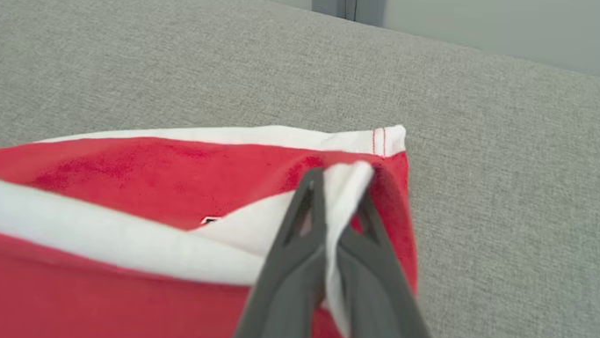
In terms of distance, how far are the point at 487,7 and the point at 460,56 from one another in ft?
1.00

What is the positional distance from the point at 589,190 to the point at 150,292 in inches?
8.82

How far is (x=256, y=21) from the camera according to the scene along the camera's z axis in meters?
0.31

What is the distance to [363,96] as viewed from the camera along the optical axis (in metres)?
0.27

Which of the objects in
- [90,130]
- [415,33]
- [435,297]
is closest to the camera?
[435,297]

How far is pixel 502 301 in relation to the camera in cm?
19.7

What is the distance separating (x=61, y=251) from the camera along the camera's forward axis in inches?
7.17

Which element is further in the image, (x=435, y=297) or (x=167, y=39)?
(x=167, y=39)

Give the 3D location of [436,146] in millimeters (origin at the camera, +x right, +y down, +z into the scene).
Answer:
(77, -13, 243)

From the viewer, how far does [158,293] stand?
0.572 feet

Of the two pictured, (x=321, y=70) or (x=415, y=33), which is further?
(x=415, y=33)

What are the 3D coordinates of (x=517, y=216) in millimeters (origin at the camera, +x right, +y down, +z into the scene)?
(111, 24, 220)

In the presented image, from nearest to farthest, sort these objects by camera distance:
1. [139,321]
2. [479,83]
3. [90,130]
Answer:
[139,321] → [90,130] → [479,83]

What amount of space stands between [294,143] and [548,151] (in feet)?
0.48

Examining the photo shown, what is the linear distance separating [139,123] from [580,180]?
0.812 feet

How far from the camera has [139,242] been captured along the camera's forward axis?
0.17 metres

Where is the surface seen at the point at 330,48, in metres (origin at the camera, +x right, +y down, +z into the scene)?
(0.021, -0.082, 0.293)

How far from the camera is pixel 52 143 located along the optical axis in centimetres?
22.4

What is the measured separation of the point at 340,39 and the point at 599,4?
0.38 metres

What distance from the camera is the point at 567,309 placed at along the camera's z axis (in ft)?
0.64

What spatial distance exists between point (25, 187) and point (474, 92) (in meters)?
0.25

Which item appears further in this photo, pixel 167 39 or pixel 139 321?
pixel 167 39

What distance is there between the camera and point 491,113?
26.0cm
